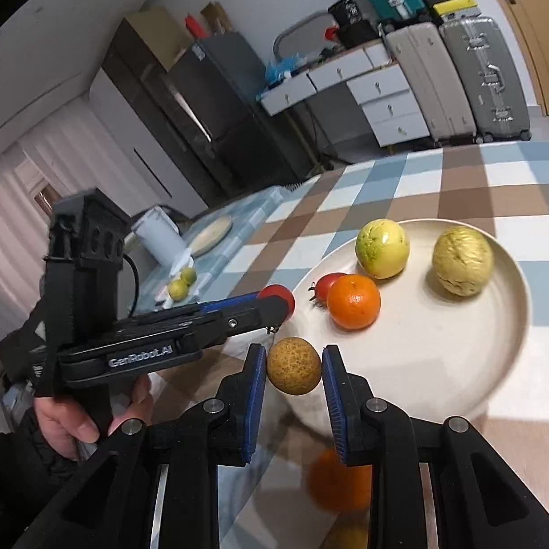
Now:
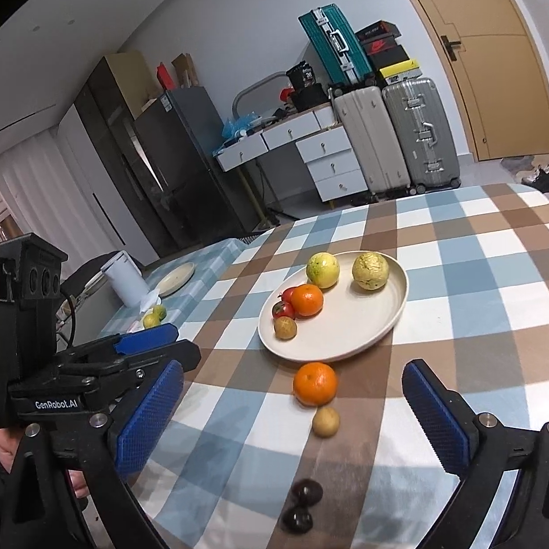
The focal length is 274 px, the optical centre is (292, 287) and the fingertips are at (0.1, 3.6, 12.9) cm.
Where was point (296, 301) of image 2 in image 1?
[338, 304]
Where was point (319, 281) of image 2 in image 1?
[376, 268]
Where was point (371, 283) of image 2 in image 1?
[464, 287]
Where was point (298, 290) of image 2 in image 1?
[341, 287]
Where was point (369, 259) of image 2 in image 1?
[464, 243]
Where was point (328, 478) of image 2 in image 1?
out of view
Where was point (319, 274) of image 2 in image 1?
[376, 258]
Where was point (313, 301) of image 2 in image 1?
[362, 308]
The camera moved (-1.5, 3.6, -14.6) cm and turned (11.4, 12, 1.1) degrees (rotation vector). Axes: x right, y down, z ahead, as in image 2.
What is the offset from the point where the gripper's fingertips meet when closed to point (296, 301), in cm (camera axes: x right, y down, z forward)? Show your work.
In image 1: (338, 304)
Lens distortion: small
Corrected for the turn = (338, 304) rotated by (-11.4, -12, -1.1) degrees = (281, 359)
Disparity in y = 359 − 301 = 58 px
Pixels from centre = 359 − 287 = 72 px
Depth = (focal length × move down − pixels from centre × move ahead) ÷ disparity = (274 × 3.6 − 72 × (-14.6)) ÷ 58 = (986.4 − (-1051.2)) ÷ 58 = 2037.6 ÷ 58 = 35.1 cm
Right of the camera = (x − centre x) × depth ÷ focal length = (296 − 292) × 35.1 ÷ 274 = 0.5 cm
Down from the camera = (y − centre y) × depth ÷ focal length = (301 − 287) × 35.1 ÷ 274 = 1.8 cm
From the fingertips = (right, down, depth) − fingertips = (0.5, 1.8, 35.1) − (0.1, 3.6, 12.9) = (0.4, -1.8, 22.2) cm
Would the fingertips close on that exact spot? no
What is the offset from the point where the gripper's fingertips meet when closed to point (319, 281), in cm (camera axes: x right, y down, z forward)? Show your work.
In image 1: (376, 268)
Lens distortion: small
Corrected for the turn = (376, 268) rotated by (-11.4, -12, -1.1) degrees = (316, 322)
Disparity in y = 322 − 281 = 41 px
Pixels from centre = 322 − 287 = 35 px
Depth = (focal length × move down − pixels from centre × move ahead) ÷ disparity = (274 × 3.6 − 35 × (-14.6)) ÷ 41 = (986.4 − (-511)) ÷ 41 = 1497.4 ÷ 41 = 36.5 cm
Right of the camera = (x − centre x) × depth ÷ focal length = (319 − 292) × 36.5 ÷ 274 = 3.6 cm
Down from the camera = (y − centre y) × depth ÷ focal length = (281 − 287) × 36.5 ÷ 274 = -0.8 cm
From the fingertips = (right, down, depth) − fingertips = (3.6, -0.8, 36.5) − (0.1, 3.6, 12.9) = (3.5, -4.4, 23.6) cm
Would the fingertips close on that exact spot? no
